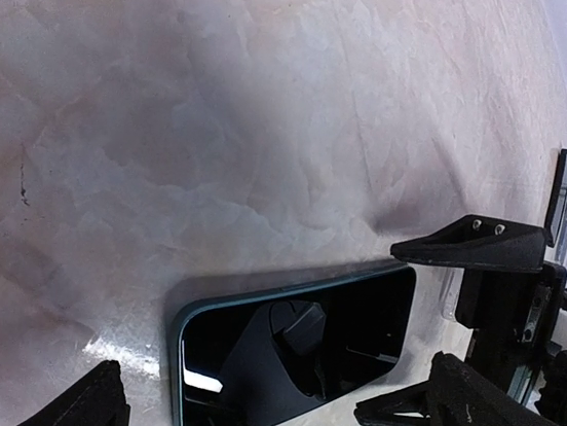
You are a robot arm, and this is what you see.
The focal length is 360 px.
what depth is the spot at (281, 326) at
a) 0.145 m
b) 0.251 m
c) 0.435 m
a
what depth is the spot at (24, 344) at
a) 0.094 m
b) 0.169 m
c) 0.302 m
a
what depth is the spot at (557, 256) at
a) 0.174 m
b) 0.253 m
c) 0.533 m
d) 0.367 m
c
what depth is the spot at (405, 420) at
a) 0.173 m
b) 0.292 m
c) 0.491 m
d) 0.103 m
a
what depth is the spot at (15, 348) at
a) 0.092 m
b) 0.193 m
a
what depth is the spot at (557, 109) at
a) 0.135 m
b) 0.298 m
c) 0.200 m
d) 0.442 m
d
